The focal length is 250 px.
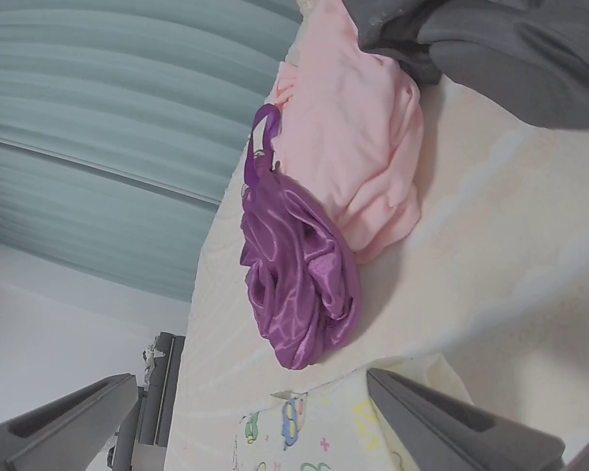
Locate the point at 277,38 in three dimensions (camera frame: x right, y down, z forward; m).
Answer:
(-0.044, -0.970, 1.063)

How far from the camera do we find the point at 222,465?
32.5 cm

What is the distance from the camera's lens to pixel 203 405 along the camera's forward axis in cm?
53.8

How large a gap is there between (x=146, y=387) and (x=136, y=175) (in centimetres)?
208.6

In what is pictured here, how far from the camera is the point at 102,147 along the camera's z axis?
129.0cm

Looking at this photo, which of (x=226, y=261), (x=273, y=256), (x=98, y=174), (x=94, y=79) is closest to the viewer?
(x=273, y=256)

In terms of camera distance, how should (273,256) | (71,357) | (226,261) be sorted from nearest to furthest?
(273,256) < (226,261) < (71,357)

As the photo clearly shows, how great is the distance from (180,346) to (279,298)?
2.681 m

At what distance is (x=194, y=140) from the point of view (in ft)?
4.564

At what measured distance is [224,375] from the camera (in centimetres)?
47.4

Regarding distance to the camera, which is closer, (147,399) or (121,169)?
(121,169)

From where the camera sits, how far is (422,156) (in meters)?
0.200

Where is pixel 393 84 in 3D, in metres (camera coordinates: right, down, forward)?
(0.079, -0.114, 0.175)

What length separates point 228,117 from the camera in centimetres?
132.5

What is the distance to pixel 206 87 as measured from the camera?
1187mm

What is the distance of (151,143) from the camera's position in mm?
1348

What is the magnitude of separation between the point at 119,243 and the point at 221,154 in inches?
53.06

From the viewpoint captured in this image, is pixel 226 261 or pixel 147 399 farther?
pixel 147 399

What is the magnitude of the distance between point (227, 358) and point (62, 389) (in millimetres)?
2796

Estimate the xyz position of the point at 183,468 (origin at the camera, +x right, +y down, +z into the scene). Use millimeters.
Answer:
(-300, 706, 521)

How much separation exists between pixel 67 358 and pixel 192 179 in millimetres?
2433

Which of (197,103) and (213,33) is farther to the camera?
(197,103)

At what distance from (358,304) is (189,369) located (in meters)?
0.947
